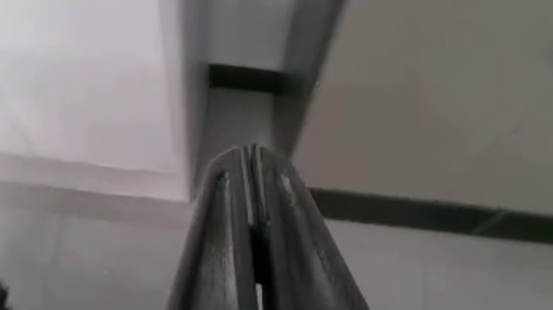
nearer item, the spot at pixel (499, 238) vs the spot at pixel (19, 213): the spot at pixel (19, 213)
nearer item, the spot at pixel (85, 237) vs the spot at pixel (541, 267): the spot at pixel (85, 237)
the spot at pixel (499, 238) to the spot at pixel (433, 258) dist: 15.7 centimeters
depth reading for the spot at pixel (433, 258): 115.7 centimeters
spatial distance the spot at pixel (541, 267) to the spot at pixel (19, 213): 112.2 centimeters
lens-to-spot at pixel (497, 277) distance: 117.0 centimeters
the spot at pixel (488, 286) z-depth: 116.0 centimeters
